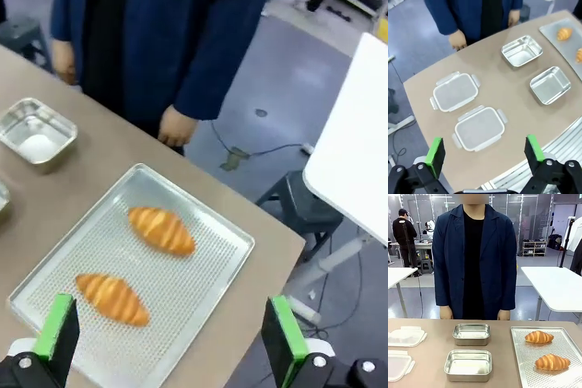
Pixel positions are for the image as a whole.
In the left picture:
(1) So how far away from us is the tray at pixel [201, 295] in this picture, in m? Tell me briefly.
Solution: The tray at pixel [201, 295] lies at roughly 0.610m from the camera.
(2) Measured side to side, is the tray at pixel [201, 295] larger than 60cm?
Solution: nope
